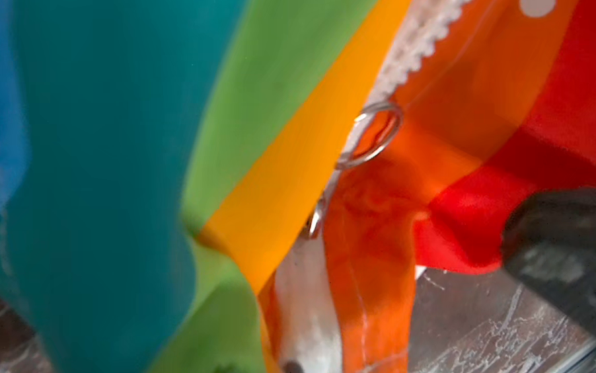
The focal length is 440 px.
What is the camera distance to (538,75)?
10.8 cm

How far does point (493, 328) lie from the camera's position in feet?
0.735

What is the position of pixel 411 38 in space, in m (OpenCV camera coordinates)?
(0.024, -0.030, 0.096)

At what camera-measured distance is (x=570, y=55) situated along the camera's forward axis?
0.351 feet

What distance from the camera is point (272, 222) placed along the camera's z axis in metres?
0.084

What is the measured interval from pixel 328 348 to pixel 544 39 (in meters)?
0.082

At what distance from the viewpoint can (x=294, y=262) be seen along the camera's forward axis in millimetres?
110

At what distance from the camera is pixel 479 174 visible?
0.385 feet

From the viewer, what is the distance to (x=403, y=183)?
0.383 ft

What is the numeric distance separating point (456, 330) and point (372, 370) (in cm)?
11.0

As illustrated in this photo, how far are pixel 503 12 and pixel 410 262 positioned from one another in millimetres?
58

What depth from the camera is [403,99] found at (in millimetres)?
108

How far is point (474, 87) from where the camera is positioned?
109 mm

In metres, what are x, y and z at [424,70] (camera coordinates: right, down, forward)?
(0.029, -0.026, 0.105)

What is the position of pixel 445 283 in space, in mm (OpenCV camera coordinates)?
(55, 33, 180)

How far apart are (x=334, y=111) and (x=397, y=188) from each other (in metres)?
0.047
